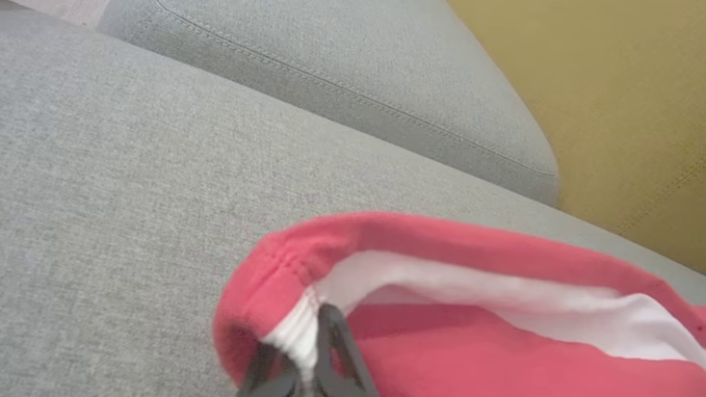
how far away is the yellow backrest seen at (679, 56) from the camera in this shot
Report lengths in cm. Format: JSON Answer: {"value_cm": 61.4}
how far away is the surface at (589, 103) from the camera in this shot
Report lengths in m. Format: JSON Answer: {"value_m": 0.701}
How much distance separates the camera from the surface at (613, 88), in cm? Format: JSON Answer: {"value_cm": 67.7}
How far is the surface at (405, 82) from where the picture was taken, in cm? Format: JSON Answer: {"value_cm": 53.3}
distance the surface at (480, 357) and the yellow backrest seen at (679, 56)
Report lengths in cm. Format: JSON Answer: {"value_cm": 63.0}
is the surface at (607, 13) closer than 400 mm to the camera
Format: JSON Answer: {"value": false}
